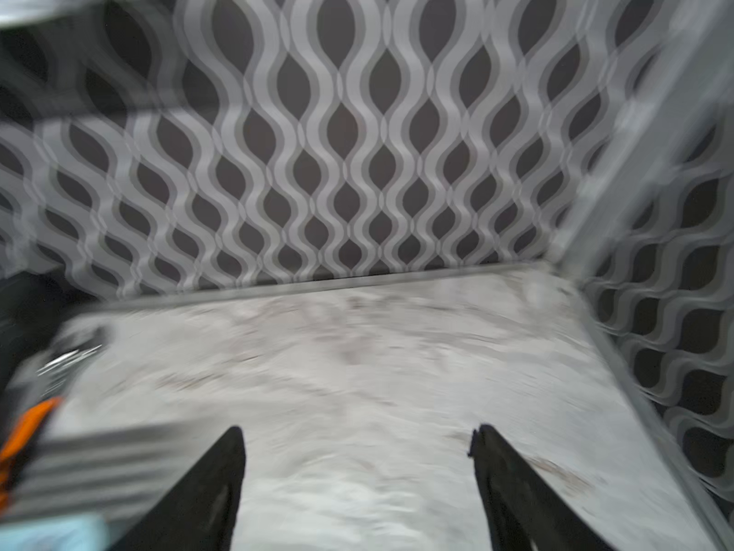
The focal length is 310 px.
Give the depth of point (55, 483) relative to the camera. roughly 11.1 inches
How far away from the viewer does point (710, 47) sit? roughly 10.0 inches
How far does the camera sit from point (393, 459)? roughly 11.7 inches
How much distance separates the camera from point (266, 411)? roughly 12.8 inches
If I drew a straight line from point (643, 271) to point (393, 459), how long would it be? roughly 12.4 inches
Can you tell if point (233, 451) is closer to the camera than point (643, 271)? yes
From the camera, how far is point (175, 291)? roughly 16.5 inches
